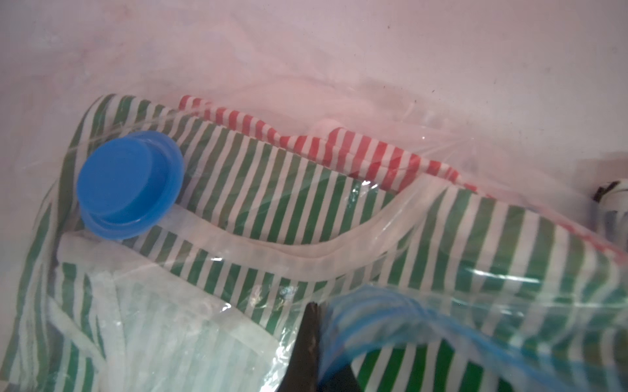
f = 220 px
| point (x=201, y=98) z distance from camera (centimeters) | 15.3 |
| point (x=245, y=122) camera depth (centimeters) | 15.2 |
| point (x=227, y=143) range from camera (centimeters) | 15.3 |
